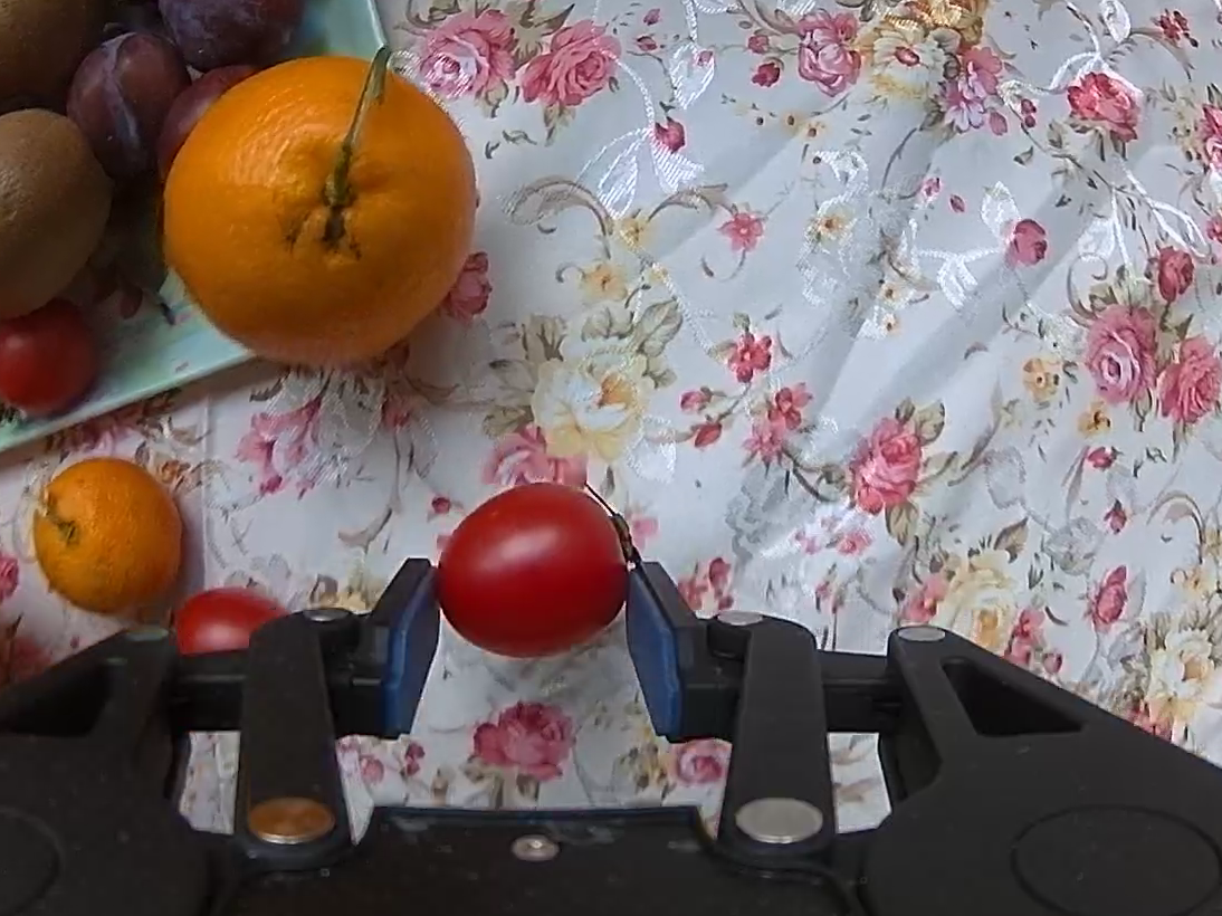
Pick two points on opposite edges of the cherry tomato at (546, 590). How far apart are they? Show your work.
Real span ~ 2.9 cm
Opposite edges: (482, 503), (585, 643)
Apparent span = sqrt((585 - 482)**2 + (643 - 503)**2) = 174 px
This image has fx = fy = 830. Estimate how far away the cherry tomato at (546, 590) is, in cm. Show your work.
Distance = focal length * real span / apparent span = 830 * 2.9 / 174 = 13.8 cm
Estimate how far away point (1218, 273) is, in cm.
19.3
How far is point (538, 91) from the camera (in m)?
0.215
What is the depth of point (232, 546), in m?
0.212
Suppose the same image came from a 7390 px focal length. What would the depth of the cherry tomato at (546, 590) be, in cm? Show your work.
Distance = focal length * real span / apparent span = 7390 * 2.9 / 174 = 123.2 cm
